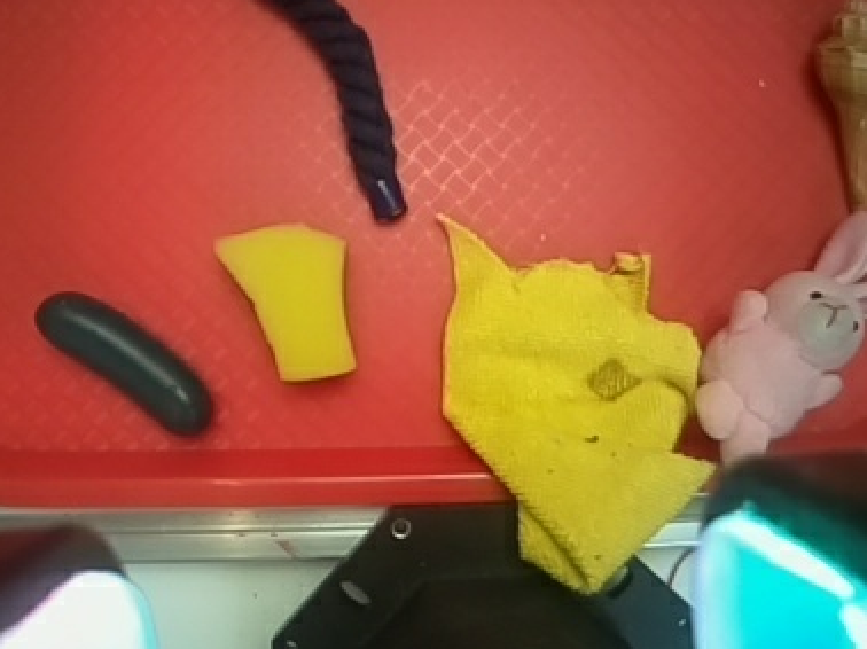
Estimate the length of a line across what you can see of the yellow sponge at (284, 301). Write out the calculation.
Actual size ~ 5.3 cm
Edge pixels: (278, 225), (291, 380)
Size in pixels = sqrt((291 - 278)**2 + (380 - 225)**2) = 156 px
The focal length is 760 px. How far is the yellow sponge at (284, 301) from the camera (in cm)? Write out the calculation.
Depth = focal length * actual size / size in pixels = 760 * 5.3 / 156 = 25.8 cm
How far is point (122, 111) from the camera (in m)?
0.28
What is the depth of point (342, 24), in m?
0.27
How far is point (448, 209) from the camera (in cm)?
27.9
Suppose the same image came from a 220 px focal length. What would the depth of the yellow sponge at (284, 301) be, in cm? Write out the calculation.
Depth = focal length * actual size / size in pixels = 220 * 5.3 / 156 = 7.5 cm
